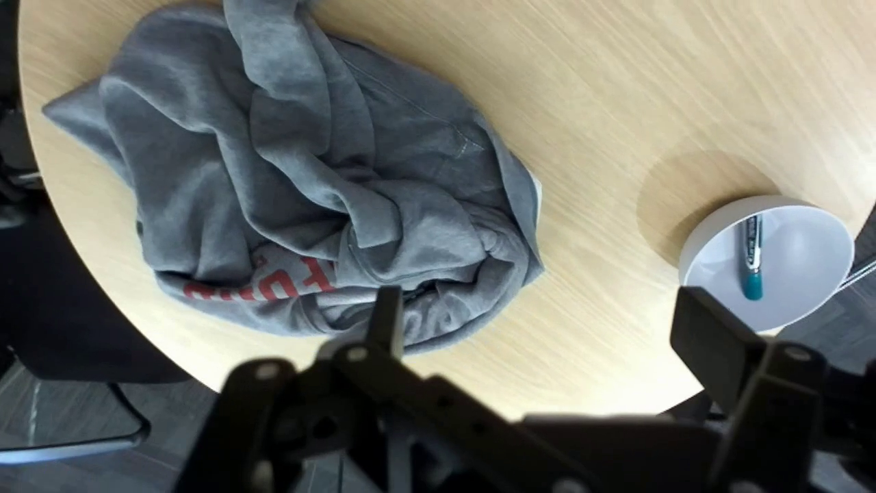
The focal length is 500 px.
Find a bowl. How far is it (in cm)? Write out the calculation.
Position in the image: (807, 250)
Edges: (706, 217), (830, 296)
Size in the image = √((830 - 706)² + (296 - 217)²) = 147 px
Real size ≈ 16.8 cm
Distance from the camera = focal length · real size / size in the image = 500 · 16.8 / 147 = 57.1 cm
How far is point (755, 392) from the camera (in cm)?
9.4
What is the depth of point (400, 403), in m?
0.091
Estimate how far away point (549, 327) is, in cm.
65.9
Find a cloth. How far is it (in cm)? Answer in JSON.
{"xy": [330, 183], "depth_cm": 43.6}
